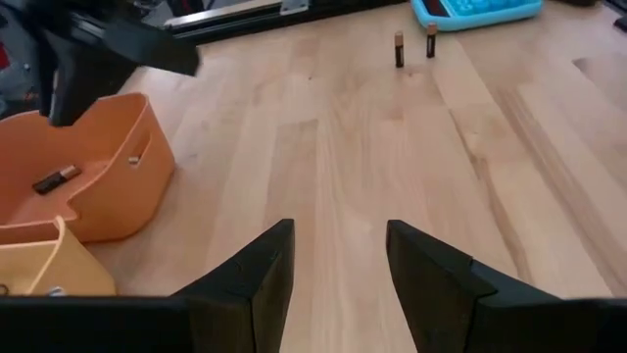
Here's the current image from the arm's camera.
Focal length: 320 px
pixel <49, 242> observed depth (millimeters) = 245
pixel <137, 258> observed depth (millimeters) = 283
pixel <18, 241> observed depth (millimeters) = 273
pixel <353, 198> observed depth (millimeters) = 279
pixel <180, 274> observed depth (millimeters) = 263
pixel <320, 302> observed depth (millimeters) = 224
